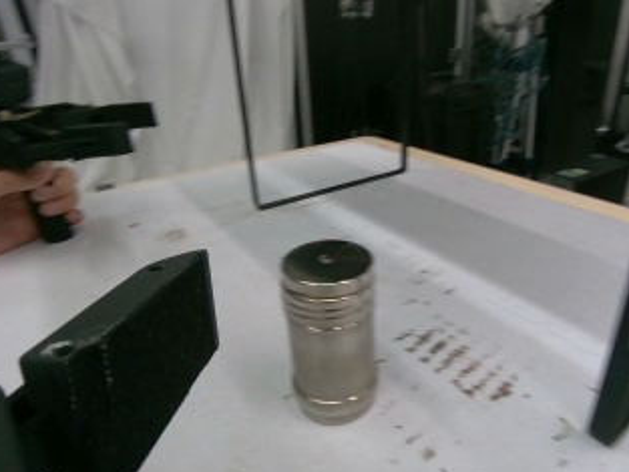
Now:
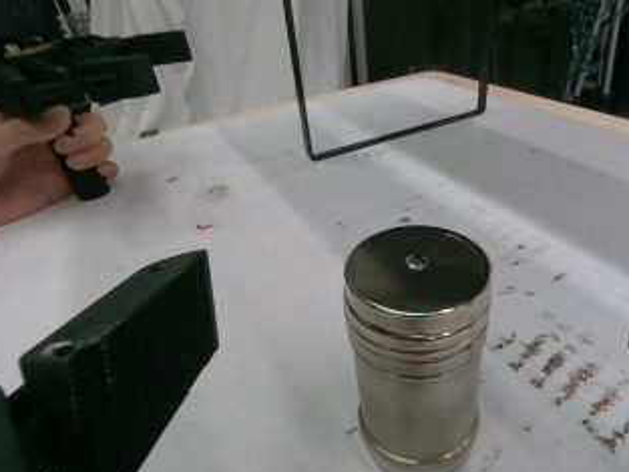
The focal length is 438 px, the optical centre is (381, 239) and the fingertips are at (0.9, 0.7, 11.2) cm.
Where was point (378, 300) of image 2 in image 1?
[303, 278]
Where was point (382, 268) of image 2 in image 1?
[305, 262]
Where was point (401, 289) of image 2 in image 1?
[317, 272]
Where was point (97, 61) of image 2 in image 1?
[84, 126]
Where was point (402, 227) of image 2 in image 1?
[320, 241]
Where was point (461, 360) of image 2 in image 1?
[356, 318]
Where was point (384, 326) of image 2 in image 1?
[306, 293]
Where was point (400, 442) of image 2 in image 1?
[320, 387]
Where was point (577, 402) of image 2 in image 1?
[451, 370]
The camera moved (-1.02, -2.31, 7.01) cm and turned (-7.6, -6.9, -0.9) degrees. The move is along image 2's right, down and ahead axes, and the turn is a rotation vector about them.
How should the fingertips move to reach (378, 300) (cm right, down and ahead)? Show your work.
Match in image 1: (303, 278)
Lens distortion: small
With the camera's turn undone = (303, 278) rotated by (7.6, 6.9, 0.9) degrees = (357, 219)
Shift in y = 219 − 300 = -81 px
Pixels from centre = 219 − 239 = -20 px
Depth = (focal length × move down − pixels from centre × move ahead) / shift = (438 × (-2.31) − (-20) × 7.01) / (-81) = (-1011.78 − (-140.2)) / (-81) = -871.58 / (-81) = 10.8 cm
Right of the camera = (x − centre x) × depth / focal length = (378 − 381) × 10.8 / 438 = -0.1 cm
Down from the camera = (y − centre y) × depth / focal length = (300 − 239) × 10.8 / 438 = 1.5 cm
From the fingertips = (right, down, depth) − fingertips = (-0.1, 1.5, 10.8) − (0.9, 0.7, 11.2) = (-1.0, 0.8, -0.4) cm
Would closing now pinch that exact spot? yes
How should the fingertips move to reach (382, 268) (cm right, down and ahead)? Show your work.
Match in image 1: (305, 262)
Lens distortion: small
With the camera's turn undone = (305, 262) rotated by (7.6, 6.9, 0.9) degrees = (359, 203)
Shift in y = 203 − 268 = -65 px
Pixels from centre = 203 − 239 = -36 px
Depth = (focal length × move down − pixels from centre × move ahead) / shift = (438 × (-2.31) − (-36) × 7.01) / (-65) = (-1011.78 − (-252.36)) / (-65) = -759.42 / (-65) = 11.7 cm
Right of the camera = (x − centre x) × depth / focal length = (382 − 381) × 11.7 / 438 = 0.0 cm
Down from the camera = (y − centre y) × depth / focal length = (268 − 239) × 11.7 / 438 = 0.8 cm
From the fingertips = (right, down, depth) − fingertips = (0.0, 0.8, 11.7) − (0.9, 0.7, 11.2) = (-0.9, 0.1, 0.5) cm
Would closing now pinch that exact spot? yes
